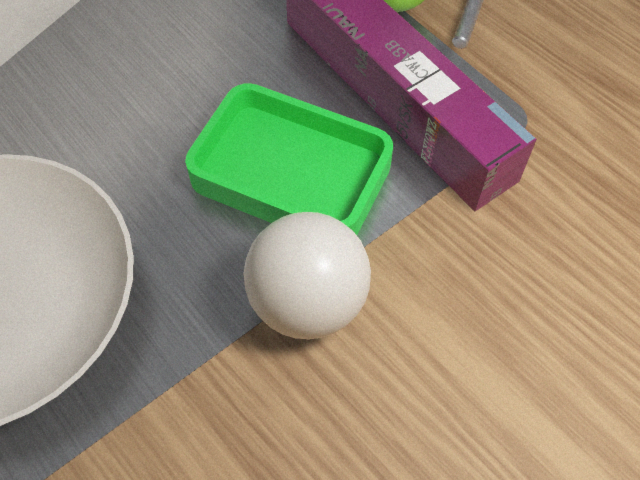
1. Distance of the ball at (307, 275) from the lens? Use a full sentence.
The range from the camera to the ball at (307, 275) is 36.8 cm.
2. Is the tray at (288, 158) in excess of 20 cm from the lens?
Yes.
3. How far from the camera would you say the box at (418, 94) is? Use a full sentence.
From where the picture was taken, the box at (418, 94) is about 45.0 cm away.
